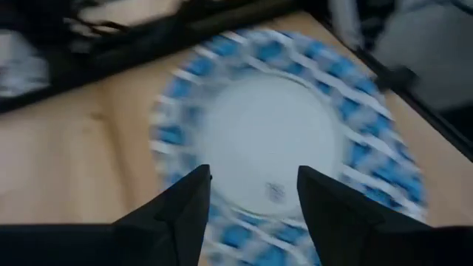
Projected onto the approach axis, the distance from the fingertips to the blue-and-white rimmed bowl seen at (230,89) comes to 19 centimeters.
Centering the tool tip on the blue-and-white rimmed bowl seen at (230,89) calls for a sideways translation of 2 centimeters left.
